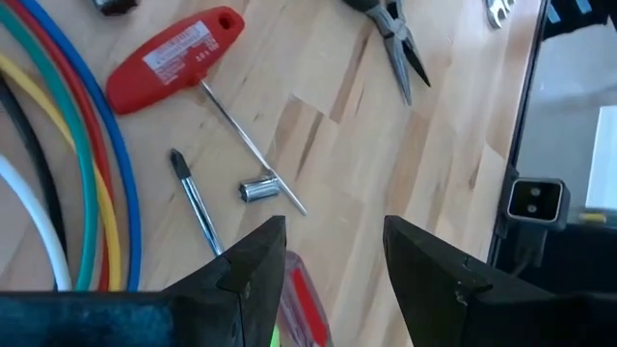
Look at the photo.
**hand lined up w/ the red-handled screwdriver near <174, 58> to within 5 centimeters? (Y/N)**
N.

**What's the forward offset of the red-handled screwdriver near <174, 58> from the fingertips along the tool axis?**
57 millimeters.

